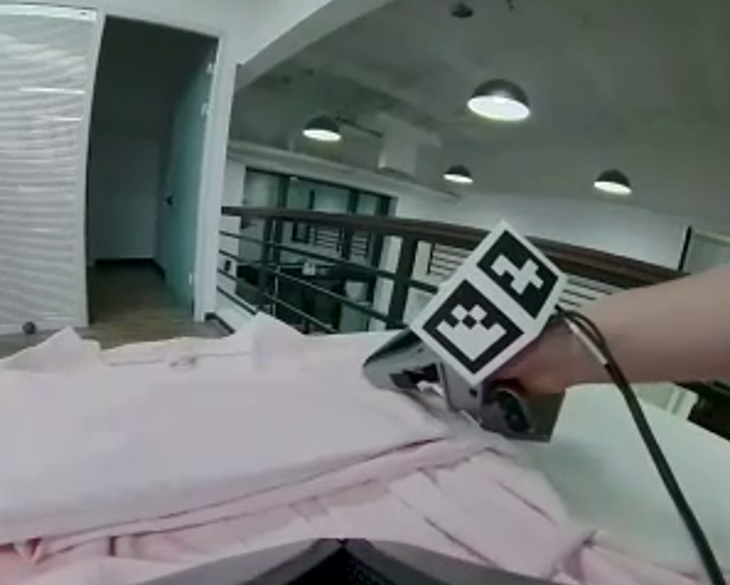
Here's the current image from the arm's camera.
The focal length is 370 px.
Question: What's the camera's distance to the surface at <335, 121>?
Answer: I'd estimate 5.468 meters.

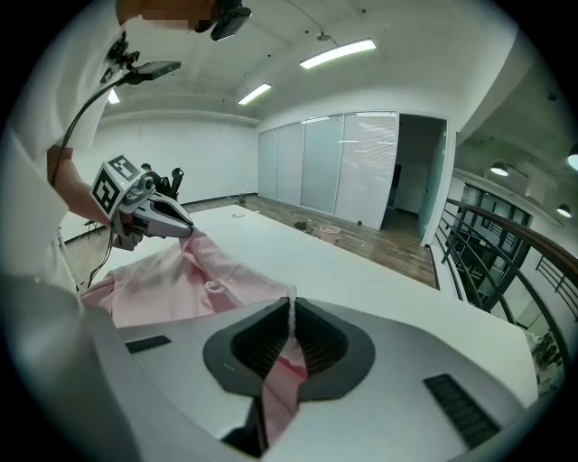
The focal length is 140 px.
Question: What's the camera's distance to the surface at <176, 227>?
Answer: I'd estimate 0.178 meters.

